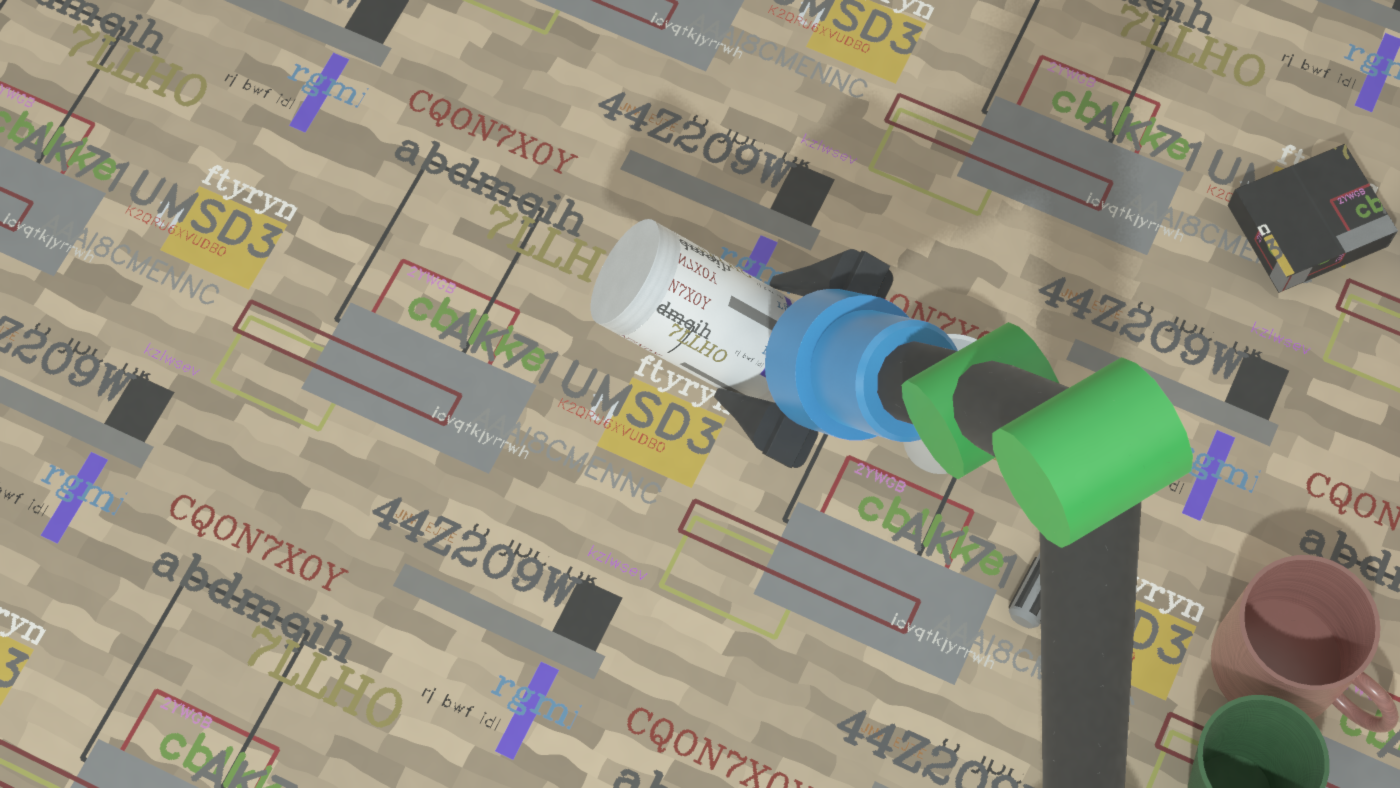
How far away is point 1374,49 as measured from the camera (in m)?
1.72

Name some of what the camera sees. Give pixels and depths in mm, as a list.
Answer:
- box (1312,218): 1638 mm
- mug (1303,640): 1552 mm

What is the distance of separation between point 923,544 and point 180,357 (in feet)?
1.70

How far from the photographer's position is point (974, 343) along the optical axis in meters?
1.17

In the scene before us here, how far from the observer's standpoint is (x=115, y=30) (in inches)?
67.96

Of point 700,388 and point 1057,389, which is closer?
point 1057,389

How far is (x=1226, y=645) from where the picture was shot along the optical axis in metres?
1.50

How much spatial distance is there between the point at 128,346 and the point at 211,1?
0.27 meters

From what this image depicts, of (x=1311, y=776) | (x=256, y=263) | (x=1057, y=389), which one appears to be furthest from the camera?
(x=256, y=263)

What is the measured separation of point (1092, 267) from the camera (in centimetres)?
165.4

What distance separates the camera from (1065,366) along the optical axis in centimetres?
162.7

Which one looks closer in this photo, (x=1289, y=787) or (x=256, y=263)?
(x=1289, y=787)

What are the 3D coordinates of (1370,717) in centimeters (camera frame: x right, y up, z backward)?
(42.0, -20.2, -150.2)

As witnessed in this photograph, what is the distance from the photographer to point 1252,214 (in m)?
1.64

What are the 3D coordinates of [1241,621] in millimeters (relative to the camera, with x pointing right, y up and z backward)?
(331, -139, -1467)

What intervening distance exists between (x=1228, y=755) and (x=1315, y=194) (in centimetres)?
39.5

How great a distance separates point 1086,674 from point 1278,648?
501 mm

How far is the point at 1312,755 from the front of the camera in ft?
4.75
